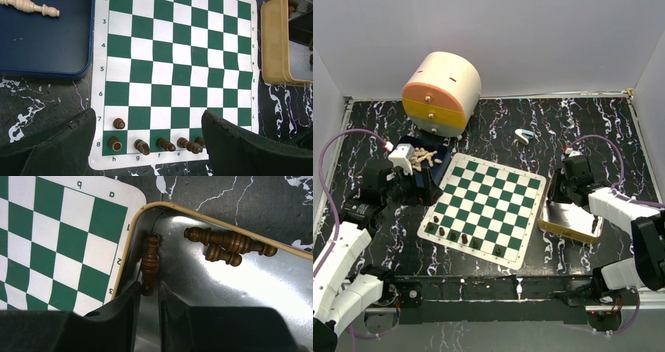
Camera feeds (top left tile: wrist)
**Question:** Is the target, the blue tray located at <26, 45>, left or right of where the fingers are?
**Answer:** Left

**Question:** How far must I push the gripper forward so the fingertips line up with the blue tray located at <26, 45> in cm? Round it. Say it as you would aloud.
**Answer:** Twelve centimetres

